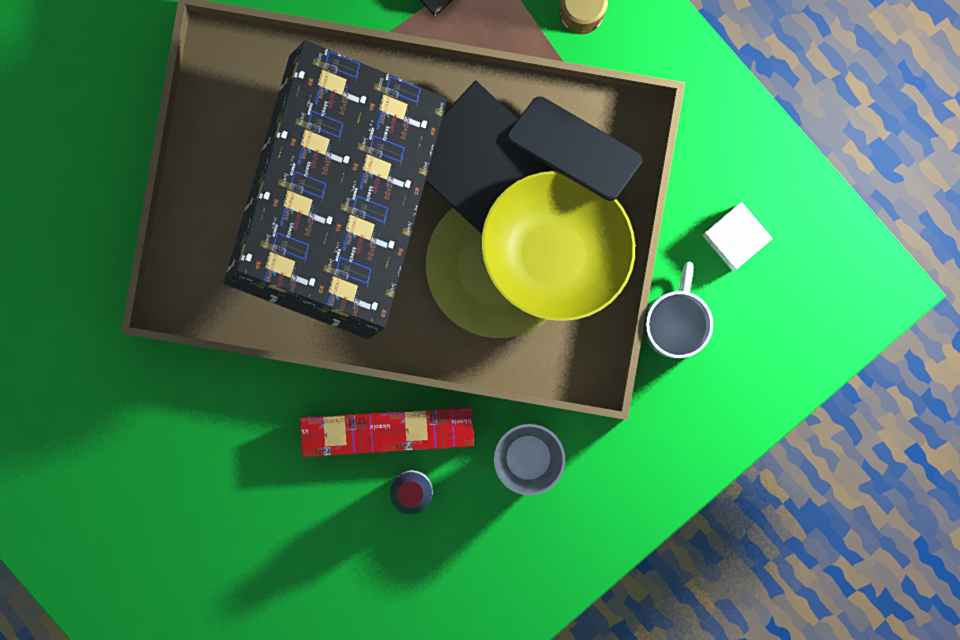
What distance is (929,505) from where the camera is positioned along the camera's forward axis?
483.1 cm

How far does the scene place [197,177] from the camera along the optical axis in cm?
412.4

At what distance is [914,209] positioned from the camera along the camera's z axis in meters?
4.838

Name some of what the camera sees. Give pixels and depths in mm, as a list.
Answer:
- phone (575,148): 4059 mm
- cube (737,236): 4070 mm

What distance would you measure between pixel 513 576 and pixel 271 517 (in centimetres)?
29.6

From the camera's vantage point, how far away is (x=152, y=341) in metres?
4.124

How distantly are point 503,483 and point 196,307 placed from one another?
42.9 cm

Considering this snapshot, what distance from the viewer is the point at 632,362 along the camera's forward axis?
159.41 inches

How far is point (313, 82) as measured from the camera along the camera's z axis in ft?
13.063

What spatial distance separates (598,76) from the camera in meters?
4.076

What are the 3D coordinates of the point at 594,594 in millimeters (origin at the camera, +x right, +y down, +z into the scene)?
(136, 326, 4120)

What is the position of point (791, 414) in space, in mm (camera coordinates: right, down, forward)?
(370, 112, 4123)

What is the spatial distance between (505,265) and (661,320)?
0.210m

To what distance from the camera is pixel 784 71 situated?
15.881ft

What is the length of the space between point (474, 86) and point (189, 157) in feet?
1.157
